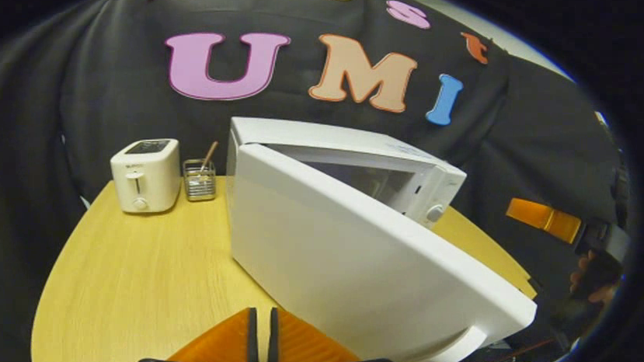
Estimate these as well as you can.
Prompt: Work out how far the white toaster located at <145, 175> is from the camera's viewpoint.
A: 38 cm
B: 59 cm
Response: A

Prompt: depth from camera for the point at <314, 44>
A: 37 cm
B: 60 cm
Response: B

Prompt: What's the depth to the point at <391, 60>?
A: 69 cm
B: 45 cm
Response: A

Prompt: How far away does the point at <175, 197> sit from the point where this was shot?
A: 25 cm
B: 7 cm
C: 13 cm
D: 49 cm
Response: D

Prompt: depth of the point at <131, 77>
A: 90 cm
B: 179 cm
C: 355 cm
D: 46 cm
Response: D

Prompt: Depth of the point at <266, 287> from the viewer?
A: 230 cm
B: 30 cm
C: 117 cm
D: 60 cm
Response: B

